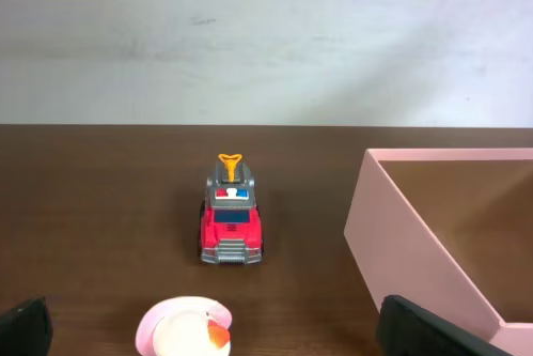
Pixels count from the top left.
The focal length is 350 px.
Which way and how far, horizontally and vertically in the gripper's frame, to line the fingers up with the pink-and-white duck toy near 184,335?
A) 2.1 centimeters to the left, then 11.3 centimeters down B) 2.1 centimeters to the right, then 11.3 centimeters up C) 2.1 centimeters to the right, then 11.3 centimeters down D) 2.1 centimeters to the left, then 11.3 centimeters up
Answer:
A)
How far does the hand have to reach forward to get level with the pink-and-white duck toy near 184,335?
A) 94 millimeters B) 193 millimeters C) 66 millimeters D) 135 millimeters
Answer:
A)
